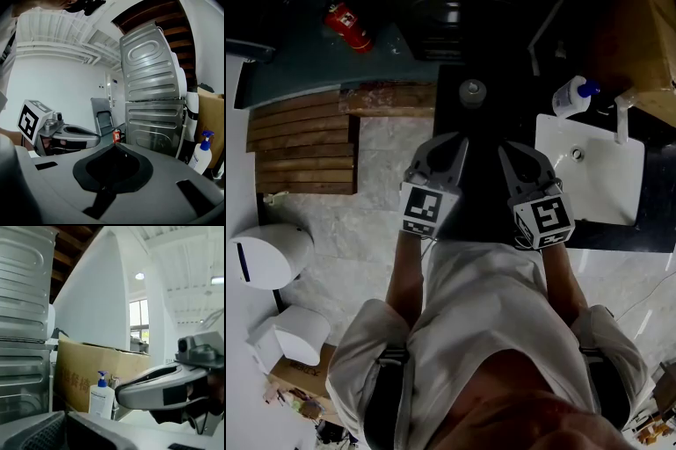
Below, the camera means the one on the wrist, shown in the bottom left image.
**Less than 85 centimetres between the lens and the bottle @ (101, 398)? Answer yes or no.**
yes

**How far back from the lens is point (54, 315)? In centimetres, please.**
It's about 60.9 centimetres away.

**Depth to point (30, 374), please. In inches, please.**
It's 16.7 inches away.

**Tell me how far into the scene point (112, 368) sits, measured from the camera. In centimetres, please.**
58.2 centimetres from the camera.

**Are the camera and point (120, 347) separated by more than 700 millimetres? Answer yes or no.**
yes

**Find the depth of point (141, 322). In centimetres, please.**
About 759.1 centimetres from the camera.

